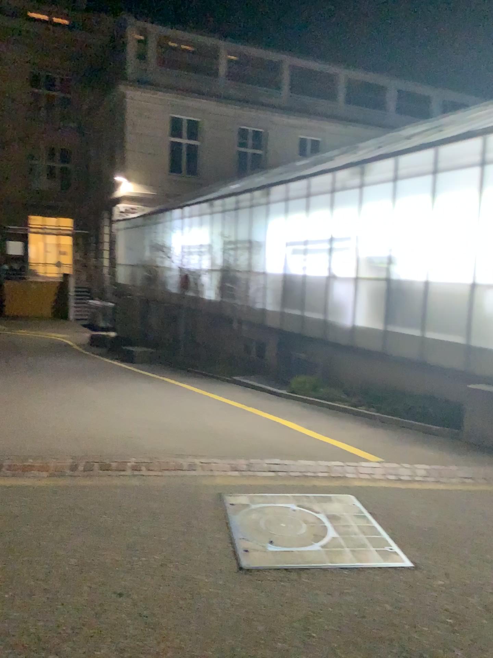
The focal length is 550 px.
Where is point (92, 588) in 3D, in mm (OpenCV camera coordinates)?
(-822, 1432, 2928)

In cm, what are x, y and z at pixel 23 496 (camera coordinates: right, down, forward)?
(-164, 128, 401)

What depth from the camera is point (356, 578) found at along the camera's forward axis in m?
3.17

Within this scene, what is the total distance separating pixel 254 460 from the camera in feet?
16.3

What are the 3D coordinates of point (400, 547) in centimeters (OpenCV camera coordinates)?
(102, 148, 359)

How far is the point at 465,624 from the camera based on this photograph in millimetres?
2801

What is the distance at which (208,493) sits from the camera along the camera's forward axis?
4.27 metres

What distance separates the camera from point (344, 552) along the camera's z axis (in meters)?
3.45

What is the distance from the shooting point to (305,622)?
2748mm

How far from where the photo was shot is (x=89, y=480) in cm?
435

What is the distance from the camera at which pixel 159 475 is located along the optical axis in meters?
4.55

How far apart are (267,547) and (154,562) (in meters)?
0.72

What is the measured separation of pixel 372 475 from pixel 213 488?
57.4 inches

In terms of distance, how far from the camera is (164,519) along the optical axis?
3.79 m
